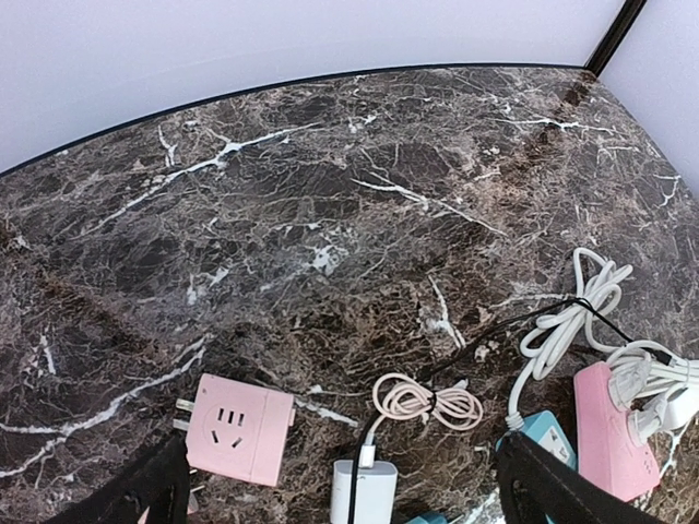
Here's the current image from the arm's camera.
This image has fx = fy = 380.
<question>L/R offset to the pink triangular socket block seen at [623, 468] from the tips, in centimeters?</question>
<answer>Right: 22.0 centimeters.</answer>
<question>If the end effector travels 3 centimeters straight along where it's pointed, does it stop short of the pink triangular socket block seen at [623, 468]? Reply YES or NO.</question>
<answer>YES.</answer>
